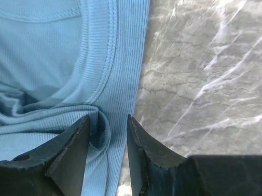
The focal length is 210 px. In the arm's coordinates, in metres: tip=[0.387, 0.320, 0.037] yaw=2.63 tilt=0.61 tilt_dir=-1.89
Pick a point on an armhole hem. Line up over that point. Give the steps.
Armhole hem: pixel (101, 128)
Where the gripper would land: (109, 115)
Offset right in the image ≈ -0.008 m
Offset up in the image ≈ -0.011 m
Image right, in the arm's axes = (cos(yaw), sin(yaw)) = (cos(2.63), sin(2.63)) = (-0.872, 0.490)
Image up, in the arm's axes = (-sin(yaw), cos(yaw)) = (-0.490, -0.872)
Move = offset right * image right + offset up * image up = -0.008 * (-0.872, 0.490) + (-0.011) * (-0.490, -0.872) = (0.012, 0.006) m
New position = tip + move = (0.387, 0.320) + (0.012, 0.006) = (0.399, 0.326) m
Length of the move = sqrt(0.012^2 + 0.006^2) = 0.013 m
Lined up already (within 0.02 m)? 0.013 < 0.02, so yes
